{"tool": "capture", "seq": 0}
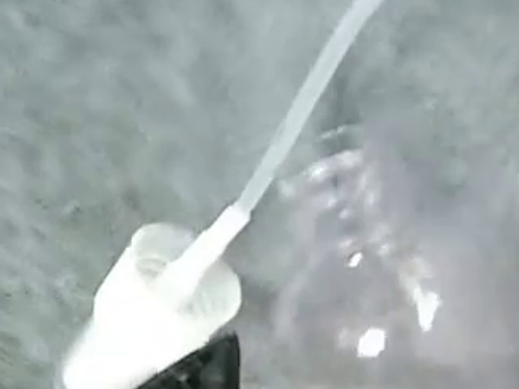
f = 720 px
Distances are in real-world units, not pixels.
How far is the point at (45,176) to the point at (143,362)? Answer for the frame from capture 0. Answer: 0.043 m
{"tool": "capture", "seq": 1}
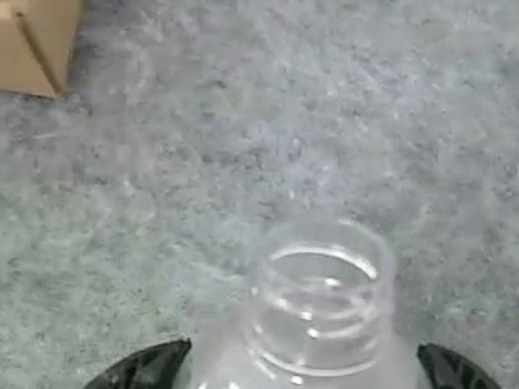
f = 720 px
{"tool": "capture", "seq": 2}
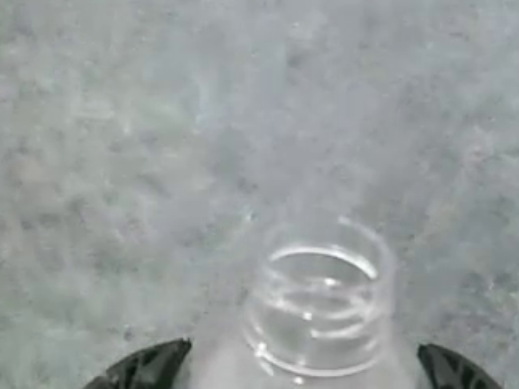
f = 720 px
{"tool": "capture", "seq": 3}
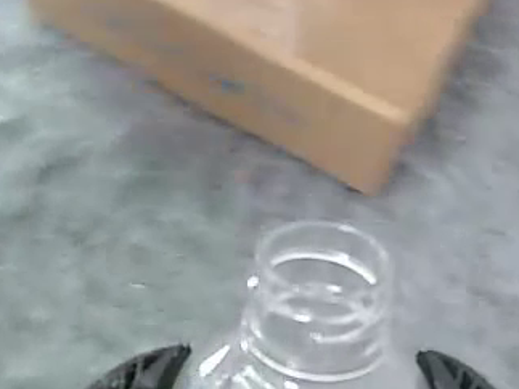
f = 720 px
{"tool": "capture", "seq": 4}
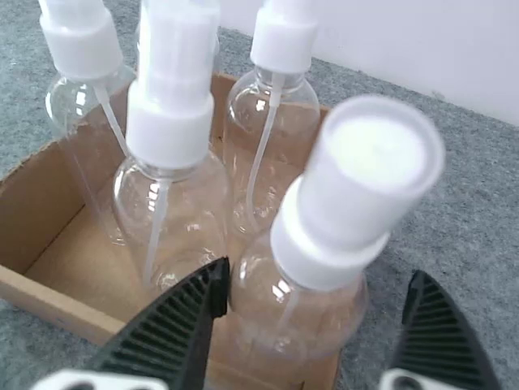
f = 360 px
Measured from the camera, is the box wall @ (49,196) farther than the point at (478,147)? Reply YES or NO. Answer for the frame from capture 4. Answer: NO
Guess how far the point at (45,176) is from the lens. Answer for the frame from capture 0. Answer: 0.150 m
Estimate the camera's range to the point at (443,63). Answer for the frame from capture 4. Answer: 0.344 m
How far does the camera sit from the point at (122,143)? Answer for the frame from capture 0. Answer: 0.144 m
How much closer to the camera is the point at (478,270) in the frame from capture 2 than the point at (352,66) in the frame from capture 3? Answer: 0.067 m
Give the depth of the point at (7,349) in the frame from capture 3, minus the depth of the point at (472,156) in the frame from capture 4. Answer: -0.070 m
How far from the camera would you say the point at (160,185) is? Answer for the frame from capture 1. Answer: 0.238 m
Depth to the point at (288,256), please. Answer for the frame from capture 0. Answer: 0.147 m
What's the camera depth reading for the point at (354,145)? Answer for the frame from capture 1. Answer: 0.241 m
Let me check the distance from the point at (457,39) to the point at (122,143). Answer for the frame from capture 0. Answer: 0.066 m
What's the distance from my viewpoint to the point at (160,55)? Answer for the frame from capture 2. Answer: 0.264 m
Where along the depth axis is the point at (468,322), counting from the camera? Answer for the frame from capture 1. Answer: 0.228 m
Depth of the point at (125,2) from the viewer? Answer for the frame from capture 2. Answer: 0.270 m
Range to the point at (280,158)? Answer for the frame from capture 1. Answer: 0.240 m
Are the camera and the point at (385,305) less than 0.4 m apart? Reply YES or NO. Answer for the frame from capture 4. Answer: YES
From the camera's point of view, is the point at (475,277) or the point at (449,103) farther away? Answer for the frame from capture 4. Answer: the point at (449,103)
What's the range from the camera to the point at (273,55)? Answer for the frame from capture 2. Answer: 0.263 m
